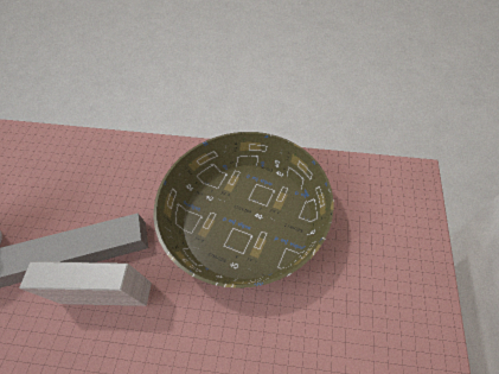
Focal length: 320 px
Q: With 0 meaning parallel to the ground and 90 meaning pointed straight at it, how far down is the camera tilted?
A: 57°
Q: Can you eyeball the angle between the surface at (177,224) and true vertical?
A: 26°
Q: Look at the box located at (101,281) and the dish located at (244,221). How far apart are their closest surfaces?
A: 2 cm
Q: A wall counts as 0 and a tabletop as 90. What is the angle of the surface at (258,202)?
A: 90°
